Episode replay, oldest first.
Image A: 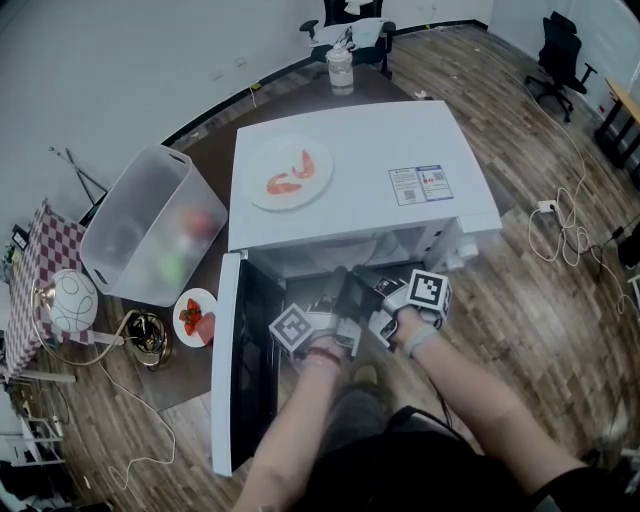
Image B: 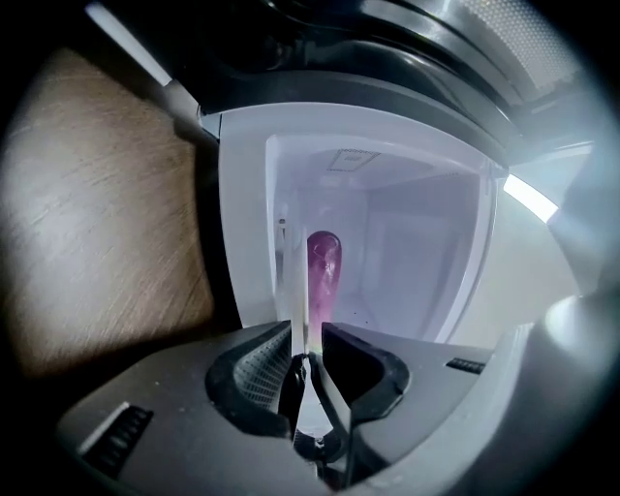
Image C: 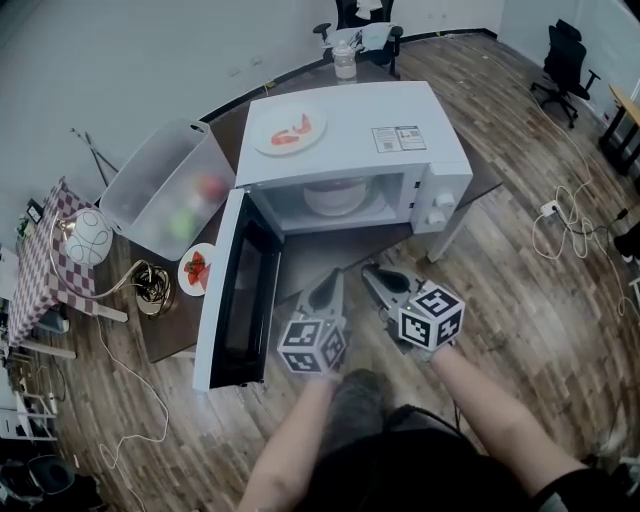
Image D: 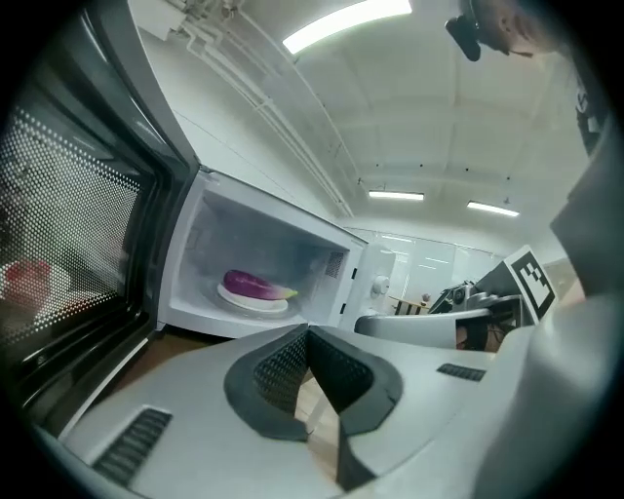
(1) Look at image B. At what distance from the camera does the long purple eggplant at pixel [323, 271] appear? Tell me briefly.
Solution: That's 13.8 cm.
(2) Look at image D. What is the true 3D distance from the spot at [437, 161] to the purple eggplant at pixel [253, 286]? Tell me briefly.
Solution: Somewhere around 382.9 cm.
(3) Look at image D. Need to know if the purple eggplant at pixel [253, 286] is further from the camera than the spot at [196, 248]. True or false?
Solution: False
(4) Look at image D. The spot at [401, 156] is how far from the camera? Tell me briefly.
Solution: Close to 255.5 cm.
